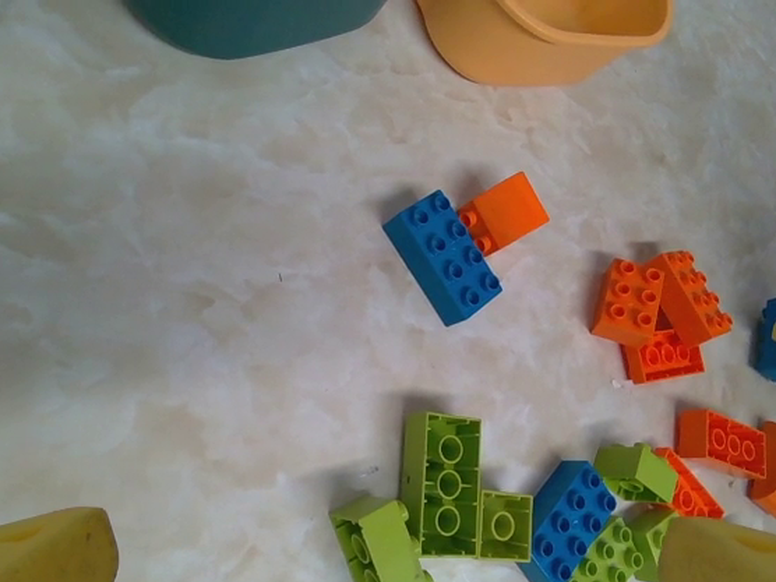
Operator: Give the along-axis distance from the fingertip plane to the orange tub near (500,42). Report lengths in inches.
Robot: Something like 10.5 inches.
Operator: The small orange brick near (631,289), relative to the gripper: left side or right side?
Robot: Right, that's it.
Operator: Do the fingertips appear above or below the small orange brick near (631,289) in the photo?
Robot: In the photo, the fingertips are below the small orange brick near (631,289).
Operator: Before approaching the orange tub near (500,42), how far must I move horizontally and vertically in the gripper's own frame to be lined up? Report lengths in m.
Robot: Go 0.060 meters right and 0.087 meters up.
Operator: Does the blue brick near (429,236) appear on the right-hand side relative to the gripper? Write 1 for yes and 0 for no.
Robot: 1
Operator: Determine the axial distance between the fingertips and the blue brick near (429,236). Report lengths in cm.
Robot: 20.3 centimeters or so.
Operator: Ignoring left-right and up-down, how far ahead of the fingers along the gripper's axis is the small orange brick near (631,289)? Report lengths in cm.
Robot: I'd say 24.6 centimeters.
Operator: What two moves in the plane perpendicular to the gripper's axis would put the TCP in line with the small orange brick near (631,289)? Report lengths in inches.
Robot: Shift 5.8 inches right and 1.9 inches down.
